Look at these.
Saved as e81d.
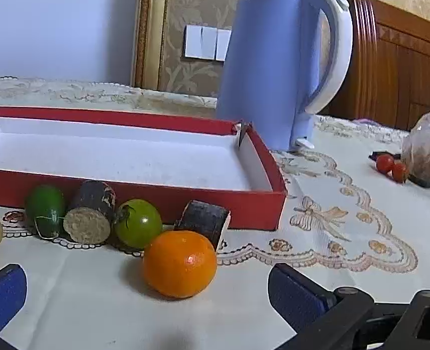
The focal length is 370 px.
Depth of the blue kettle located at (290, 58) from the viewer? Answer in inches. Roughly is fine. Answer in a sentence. It's 18in away.
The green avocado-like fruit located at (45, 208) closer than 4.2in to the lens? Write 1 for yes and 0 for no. 0
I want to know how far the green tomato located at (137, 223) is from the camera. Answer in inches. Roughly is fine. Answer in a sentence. It's roughly 10in from the lens.
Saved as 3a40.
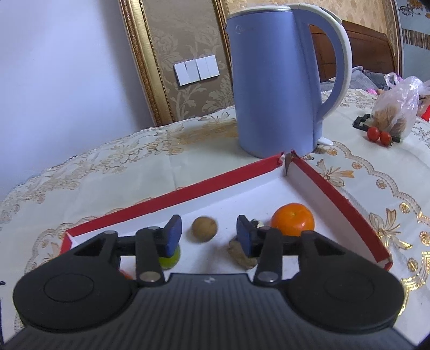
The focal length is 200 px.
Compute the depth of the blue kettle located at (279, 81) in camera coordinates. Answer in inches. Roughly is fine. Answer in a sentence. I'd estimate 9in.
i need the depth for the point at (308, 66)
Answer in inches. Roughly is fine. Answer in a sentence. I'd say 9in.
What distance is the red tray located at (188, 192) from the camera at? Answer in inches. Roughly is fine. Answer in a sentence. I'd estimate 9in.
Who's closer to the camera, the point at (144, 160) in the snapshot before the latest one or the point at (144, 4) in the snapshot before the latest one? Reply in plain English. The point at (144, 160) in the snapshot before the latest one, by the look of it.
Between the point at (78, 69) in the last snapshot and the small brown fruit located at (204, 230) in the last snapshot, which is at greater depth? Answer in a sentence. That's the point at (78, 69) in the last snapshot.
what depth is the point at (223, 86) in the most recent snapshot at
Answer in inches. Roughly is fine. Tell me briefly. Estimated at 31in.
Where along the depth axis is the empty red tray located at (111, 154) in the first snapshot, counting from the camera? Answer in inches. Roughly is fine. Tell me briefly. 16in.
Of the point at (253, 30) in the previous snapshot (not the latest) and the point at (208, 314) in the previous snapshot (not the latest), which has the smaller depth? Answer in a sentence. I'd say the point at (208, 314) in the previous snapshot (not the latest).
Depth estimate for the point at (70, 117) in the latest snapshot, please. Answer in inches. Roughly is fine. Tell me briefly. Roughly 26in.
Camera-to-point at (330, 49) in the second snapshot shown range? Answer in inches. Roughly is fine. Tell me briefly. Somewhere near 33in.
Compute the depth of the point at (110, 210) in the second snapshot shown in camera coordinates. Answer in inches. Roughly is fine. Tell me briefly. Close to 11in.
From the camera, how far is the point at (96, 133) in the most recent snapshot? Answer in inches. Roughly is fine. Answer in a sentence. I'd say 29in.
